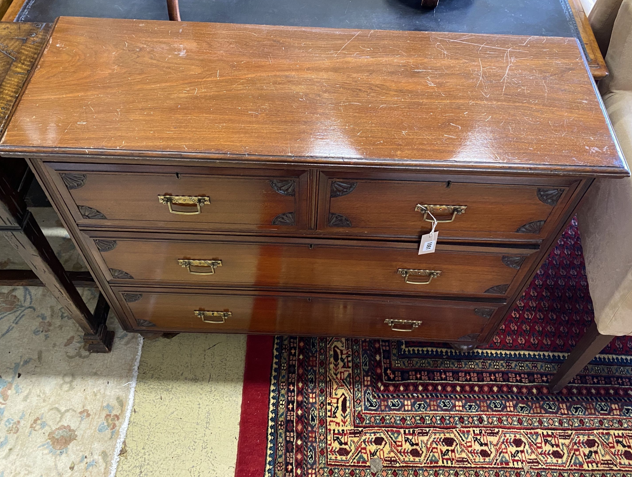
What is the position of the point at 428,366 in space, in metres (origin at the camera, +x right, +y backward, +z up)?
(0.36, -1.52, -0.41)

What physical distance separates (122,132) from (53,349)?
0.96 m

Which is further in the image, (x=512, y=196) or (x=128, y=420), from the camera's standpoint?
(x=128, y=420)

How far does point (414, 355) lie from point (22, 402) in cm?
120

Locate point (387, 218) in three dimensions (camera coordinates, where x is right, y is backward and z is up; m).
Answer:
(0.15, -1.03, 0.04)

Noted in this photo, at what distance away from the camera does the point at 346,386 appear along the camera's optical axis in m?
1.48

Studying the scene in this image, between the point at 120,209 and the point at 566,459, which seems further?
the point at 566,459

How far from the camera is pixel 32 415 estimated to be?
4.61 ft

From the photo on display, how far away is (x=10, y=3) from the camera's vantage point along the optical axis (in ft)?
4.54

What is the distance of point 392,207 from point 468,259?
27cm

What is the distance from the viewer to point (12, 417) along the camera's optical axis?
4.60ft

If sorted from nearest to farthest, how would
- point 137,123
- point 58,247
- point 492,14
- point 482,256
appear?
point 137,123
point 482,256
point 492,14
point 58,247

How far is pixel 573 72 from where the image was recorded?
1.04 m

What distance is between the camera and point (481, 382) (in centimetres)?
150

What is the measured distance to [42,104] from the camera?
0.94 metres

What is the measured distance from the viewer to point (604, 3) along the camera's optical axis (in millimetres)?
1320

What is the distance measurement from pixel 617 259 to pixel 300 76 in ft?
2.88

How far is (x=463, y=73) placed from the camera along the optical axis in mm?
1032

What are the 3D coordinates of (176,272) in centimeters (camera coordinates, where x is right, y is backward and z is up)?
(-36, -122, -9)

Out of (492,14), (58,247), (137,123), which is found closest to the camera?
(137,123)

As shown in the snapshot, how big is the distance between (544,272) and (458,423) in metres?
0.64

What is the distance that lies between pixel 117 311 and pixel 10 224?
397mm

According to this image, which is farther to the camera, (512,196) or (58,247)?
(58,247)
